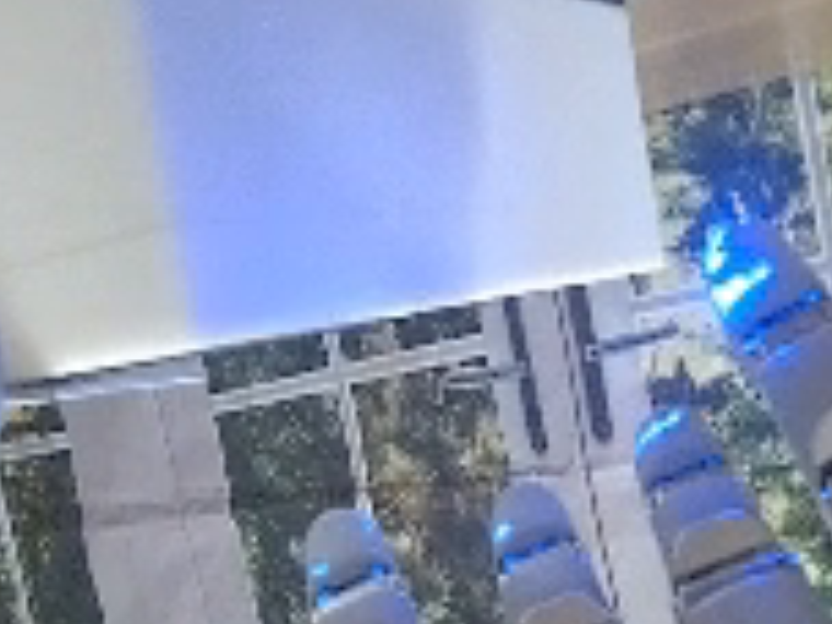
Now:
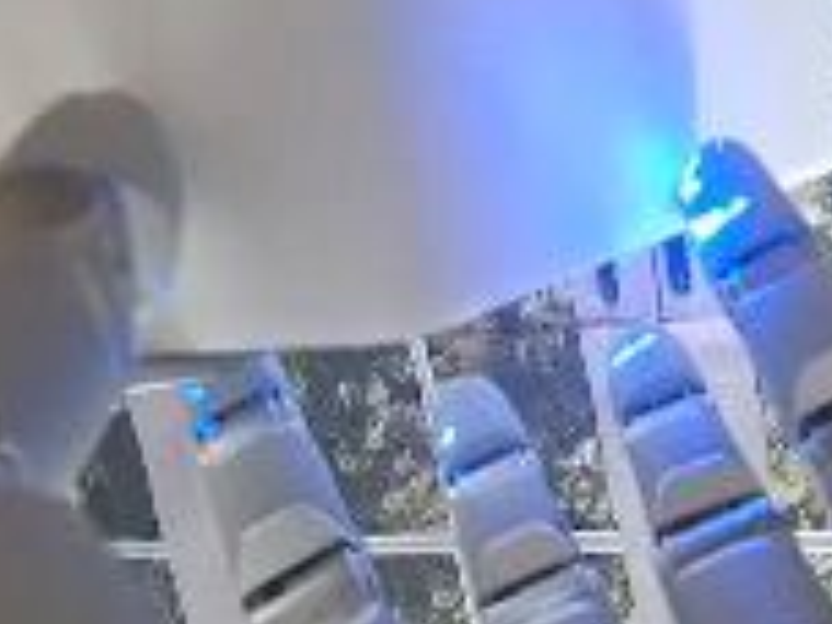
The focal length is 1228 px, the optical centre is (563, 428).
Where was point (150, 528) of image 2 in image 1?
out of view
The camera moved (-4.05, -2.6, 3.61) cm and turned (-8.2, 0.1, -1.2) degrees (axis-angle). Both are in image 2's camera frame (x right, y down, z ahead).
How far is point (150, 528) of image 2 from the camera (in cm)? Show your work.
Same point in image 1: out of view, so can't triangulate
Estimated depth: about 92.5 cm
